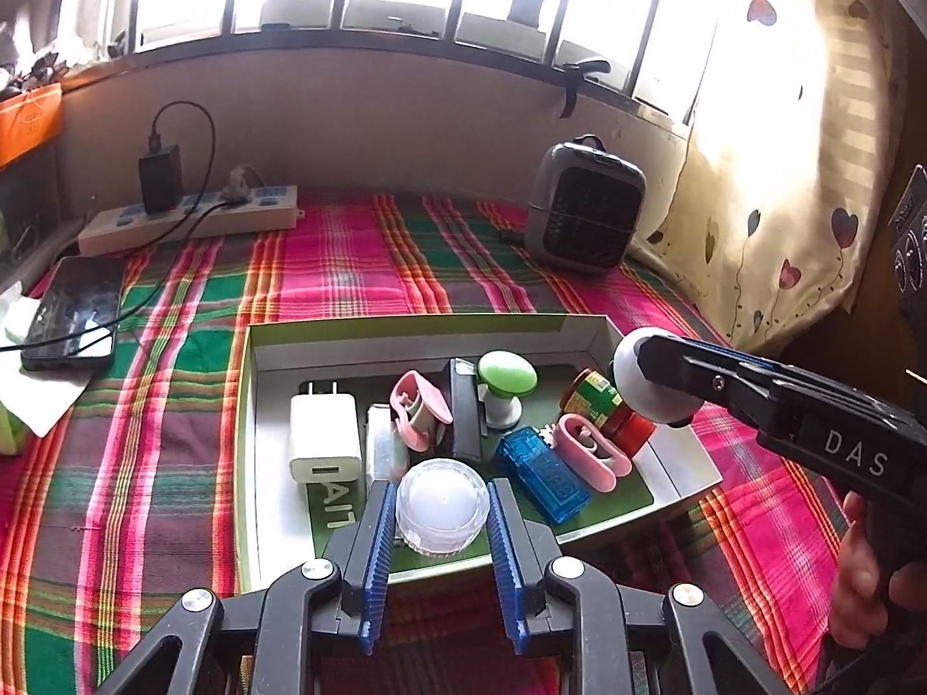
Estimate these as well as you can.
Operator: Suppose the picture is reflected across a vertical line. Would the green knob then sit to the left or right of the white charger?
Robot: left
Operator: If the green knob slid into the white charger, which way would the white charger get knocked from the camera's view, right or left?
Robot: left
